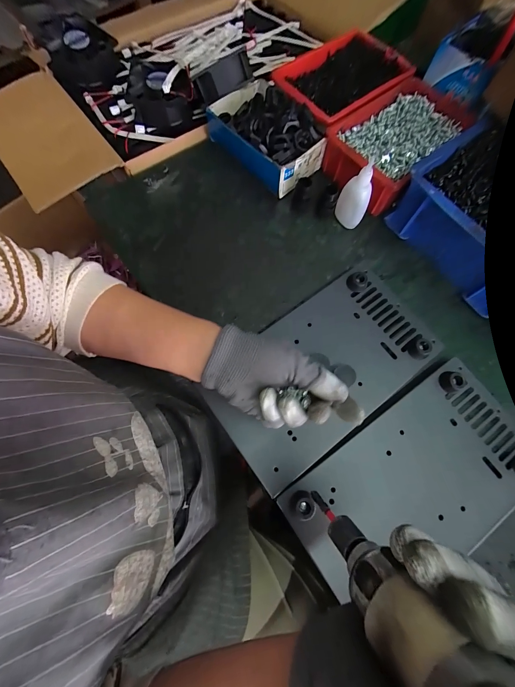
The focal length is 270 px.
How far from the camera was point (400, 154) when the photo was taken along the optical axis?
15.89 inches

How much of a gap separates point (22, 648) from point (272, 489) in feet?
0.641

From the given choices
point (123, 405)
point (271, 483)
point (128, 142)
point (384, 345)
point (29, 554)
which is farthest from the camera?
point (128, 142)

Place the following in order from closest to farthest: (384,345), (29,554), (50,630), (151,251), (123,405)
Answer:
(29,554), (50,630), (123,405), (384,345), (151,251)

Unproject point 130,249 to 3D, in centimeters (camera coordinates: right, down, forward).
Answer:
(-17.8, -13.1, 38.4)

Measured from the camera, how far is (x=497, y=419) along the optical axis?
1.016ft

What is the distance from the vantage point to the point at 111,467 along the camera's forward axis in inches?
8.35

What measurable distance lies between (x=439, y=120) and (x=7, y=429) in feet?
2.035

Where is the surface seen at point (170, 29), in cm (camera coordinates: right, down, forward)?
(-16.6, -60.1, 52.5)

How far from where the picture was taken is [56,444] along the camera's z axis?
0.185 meters

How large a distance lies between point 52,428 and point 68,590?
0.098 metres

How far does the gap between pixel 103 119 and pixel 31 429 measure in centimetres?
49.8

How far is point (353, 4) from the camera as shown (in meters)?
0.694

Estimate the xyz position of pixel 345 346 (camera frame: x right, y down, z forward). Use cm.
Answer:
(10.8, 0.4, 33.7)

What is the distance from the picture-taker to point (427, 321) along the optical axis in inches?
13.92

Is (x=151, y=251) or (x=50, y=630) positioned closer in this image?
(x=50, y=630)

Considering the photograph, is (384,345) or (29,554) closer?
(29,554)

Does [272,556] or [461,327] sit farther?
[272,556]

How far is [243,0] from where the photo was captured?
55.6 centimetres

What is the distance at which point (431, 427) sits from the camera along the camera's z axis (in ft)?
1.004

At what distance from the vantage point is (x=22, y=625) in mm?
147

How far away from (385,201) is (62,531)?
0.469 meters

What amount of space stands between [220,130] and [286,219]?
161 millimetres
